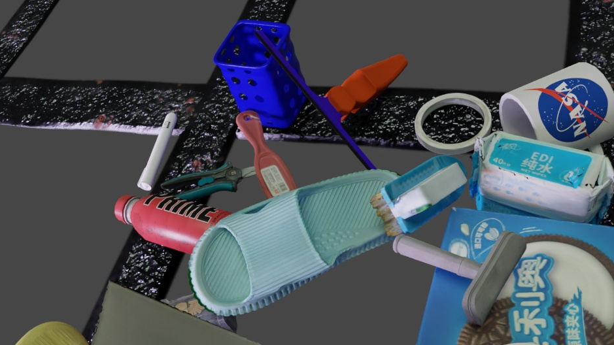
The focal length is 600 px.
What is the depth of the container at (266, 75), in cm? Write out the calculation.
Endpoints: (252, 20), (272, 127)
Real span ~ 14.7 cm
Span in pixels = sqrt((272 - 252)**2 + (127 - 20)**2) = 109 px
Depth = focal length * real span / span in pixels = 600 * 14.7 / 109 = 80.9 cm
